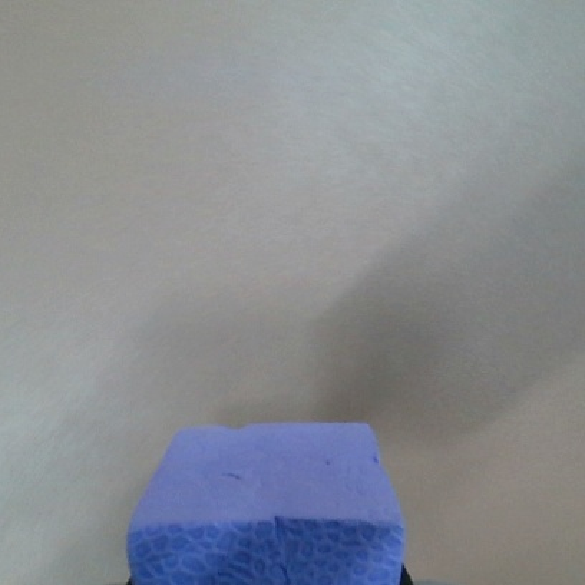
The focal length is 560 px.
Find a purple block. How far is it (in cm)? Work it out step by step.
Position in the image: (267, 534)
Edge pixels: (129, 557), (402, 553)
Size in the image = √((402 - 129)² + (557 - 553)²) = 273 px
Actual size ≈ 5.6 cm
Distance from the camera = focal length · actual size / size in the image = 560 · 5.6 / 273 = 11.5 cm
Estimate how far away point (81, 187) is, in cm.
22.1
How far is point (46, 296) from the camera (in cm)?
23.0
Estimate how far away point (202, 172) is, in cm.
21.9
